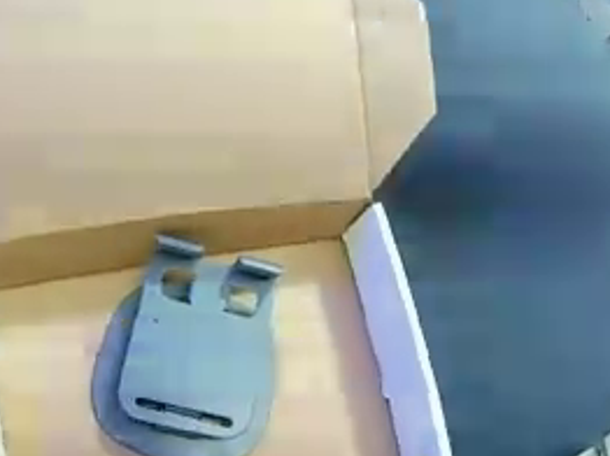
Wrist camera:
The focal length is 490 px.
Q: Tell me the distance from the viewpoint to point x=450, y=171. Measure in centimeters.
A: 31.3 cm, roughly.
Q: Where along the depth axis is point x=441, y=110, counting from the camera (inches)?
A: It's about 13.2 in away.
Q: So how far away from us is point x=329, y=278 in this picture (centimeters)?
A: 25.1 cm, roughly.
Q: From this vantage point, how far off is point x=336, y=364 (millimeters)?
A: Depth: 235 mm.
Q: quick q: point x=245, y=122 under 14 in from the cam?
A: Yes
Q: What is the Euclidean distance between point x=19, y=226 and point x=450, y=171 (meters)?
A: Best guess: 0.253 m.
